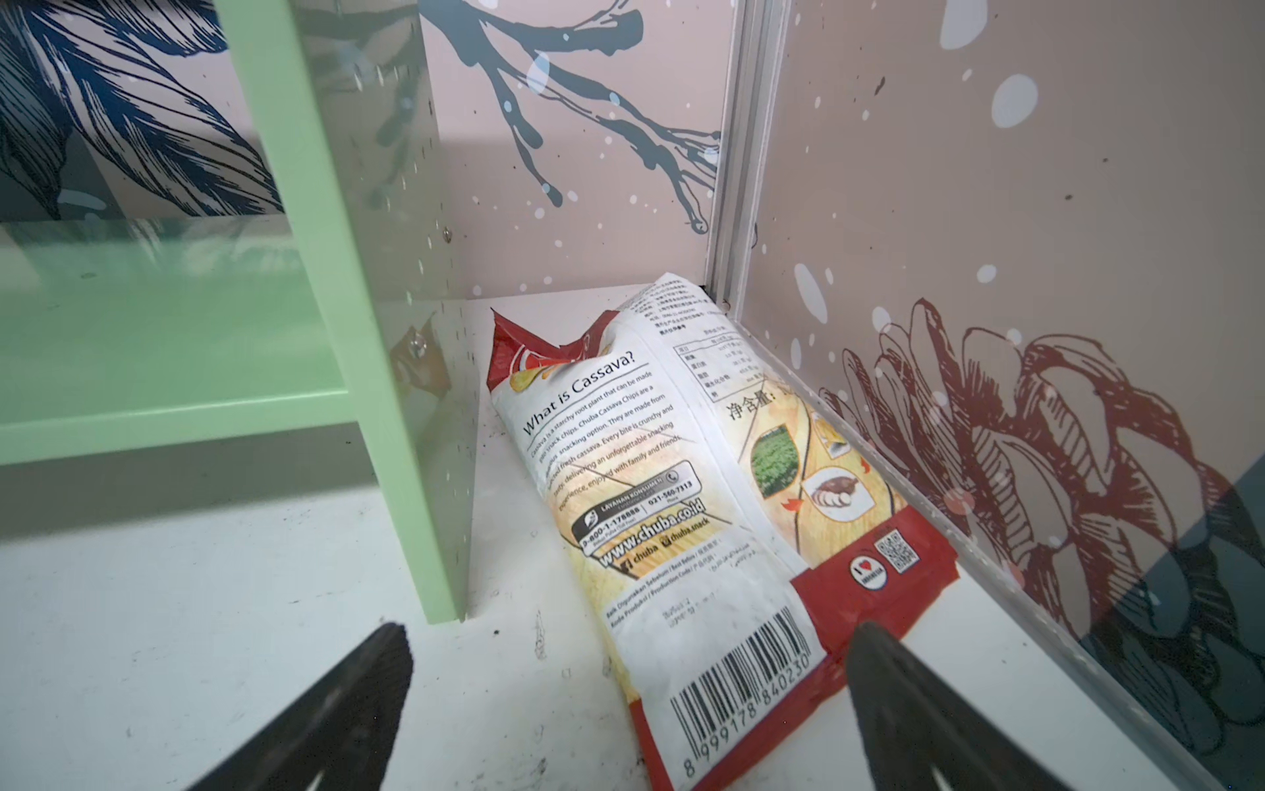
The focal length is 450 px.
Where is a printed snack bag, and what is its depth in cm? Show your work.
Location: (740, 536)
Opposite edges: (574, 566), (853, 449)
Size in the image = √((853 − 574)² + (566 − 449)²) = 303 px
Actual size ≈ 15.1 cm
Depth = focal length × actual size ÷ size in the image = 450 × 15.1 ÷ 303 = 22.4 cm
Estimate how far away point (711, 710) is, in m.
0.161
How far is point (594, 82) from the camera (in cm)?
43.0
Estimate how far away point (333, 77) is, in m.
0.103
